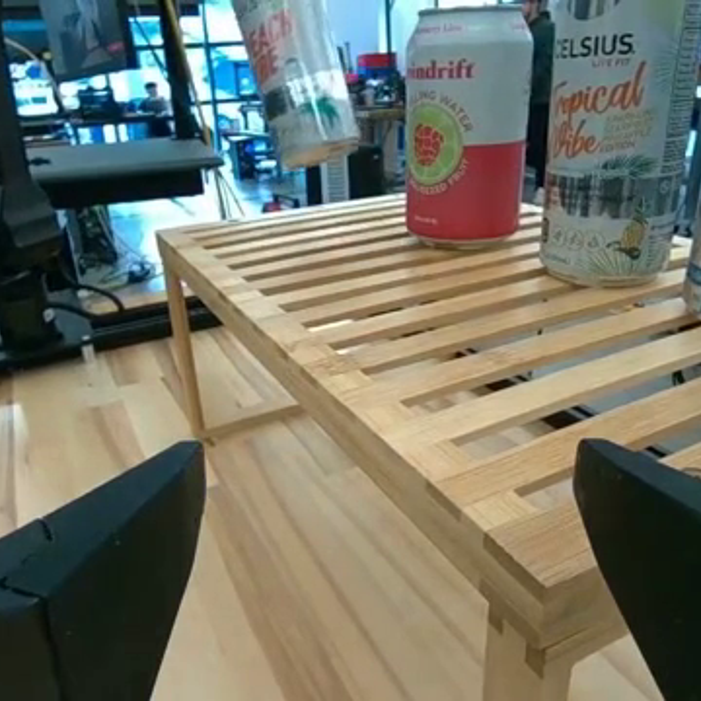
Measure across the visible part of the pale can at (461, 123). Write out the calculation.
Physical size ≈ 6.3 cm
Endpoints: (406, 120), (525, 128)
Size in pixels = √((525 - 406)² + (128 - 120)²) = 119 px
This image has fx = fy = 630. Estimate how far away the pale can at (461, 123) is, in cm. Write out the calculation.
Distance = focal length · physical size / size in pixels = 630 · 6.3 / 119 = 33.4 cm
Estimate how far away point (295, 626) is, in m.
0.329
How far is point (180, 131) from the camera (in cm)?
144.6
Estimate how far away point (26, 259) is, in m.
0.621
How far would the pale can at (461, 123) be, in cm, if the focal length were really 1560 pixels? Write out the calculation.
Distance = focal length · physical size / size in pixels = 1560 · 6.3 / 119 = 82.6 cm
